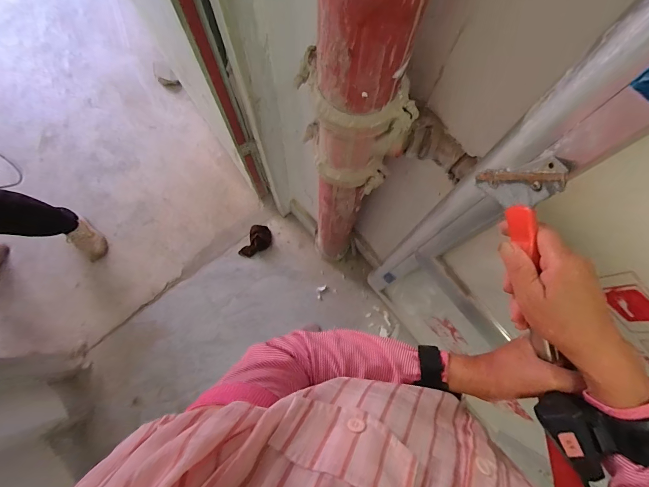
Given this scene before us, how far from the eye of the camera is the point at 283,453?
0.210 meters

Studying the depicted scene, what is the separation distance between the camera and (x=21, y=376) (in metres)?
1.067

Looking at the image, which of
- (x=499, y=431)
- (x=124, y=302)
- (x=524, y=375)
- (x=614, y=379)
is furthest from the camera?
(x=124, y=302)

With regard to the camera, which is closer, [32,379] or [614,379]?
[614,379]

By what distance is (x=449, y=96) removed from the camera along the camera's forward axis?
18.71 inches

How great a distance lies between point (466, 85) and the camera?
0.450m

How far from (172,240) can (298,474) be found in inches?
52.54

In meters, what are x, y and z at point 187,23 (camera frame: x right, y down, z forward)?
(-0.254, -0.406, 0.613)

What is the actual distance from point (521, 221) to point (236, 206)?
1.288 metres

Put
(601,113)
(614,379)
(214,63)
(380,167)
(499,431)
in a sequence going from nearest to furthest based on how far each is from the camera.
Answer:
1. (601,113)
2. (614,379)
3. (380,167)
4. (214,63)
5. (499,431)

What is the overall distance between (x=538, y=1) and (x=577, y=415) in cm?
39.9

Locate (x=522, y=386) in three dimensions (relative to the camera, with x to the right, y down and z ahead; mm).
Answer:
(191, 138, 321)

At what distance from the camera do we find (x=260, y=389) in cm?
28.4

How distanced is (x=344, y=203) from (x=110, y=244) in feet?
3.766

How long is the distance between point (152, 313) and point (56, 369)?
350 mm

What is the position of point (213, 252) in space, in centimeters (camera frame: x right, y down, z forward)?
(-44.4, 3.8, 132.8)

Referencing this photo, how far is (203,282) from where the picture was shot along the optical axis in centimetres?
129.8

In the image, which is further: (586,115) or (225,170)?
(225,170)

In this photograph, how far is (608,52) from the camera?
0.204 meters

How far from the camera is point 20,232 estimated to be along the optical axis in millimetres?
1294

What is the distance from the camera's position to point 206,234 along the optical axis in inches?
56.13

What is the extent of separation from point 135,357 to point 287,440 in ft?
4.217

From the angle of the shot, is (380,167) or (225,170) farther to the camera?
(225,170)
